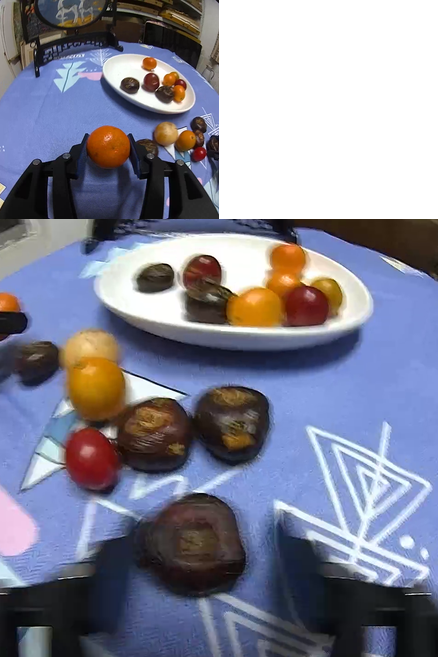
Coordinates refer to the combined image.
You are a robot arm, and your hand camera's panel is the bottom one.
How far does the dark wrinkled brown fruit seen at <192, 543> lie from the point of view of this shot? No need to be exact.
10 centimeters, roughly.
How wide must the gripper open to fit around the dark wrinkled brown fruit seen at <192, 543>? No need to be exact.
roughly 4 centimeters
